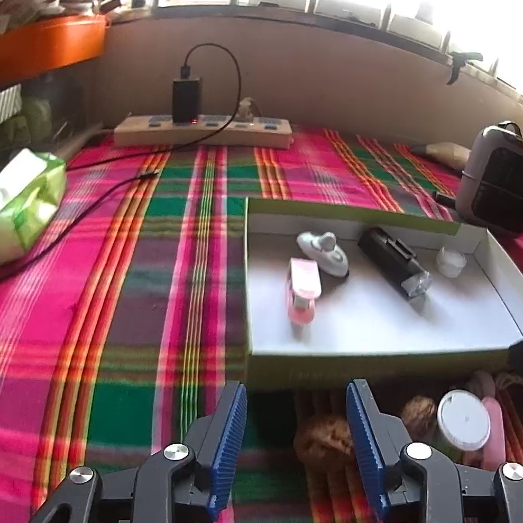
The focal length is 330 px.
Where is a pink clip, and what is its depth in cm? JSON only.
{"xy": [302, 279], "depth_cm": 20.3}
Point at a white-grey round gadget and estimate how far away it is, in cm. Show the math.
Location: (320, 248)
Edge pixels: (311, 232), (337, 277)
Apparent size = sqrt((337 - 311)**2 + (277 - 232)**2) = 52 px
True size ~ 3.9 cm
Distance = focal length * true size / apparent size = 330 * 3.9 / 52 = 24.8 cm
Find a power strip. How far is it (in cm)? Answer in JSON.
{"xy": [137, 129], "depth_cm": 36.6}
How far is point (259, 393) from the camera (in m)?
0.173
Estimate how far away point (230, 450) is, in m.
0.089
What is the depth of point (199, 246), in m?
0.248
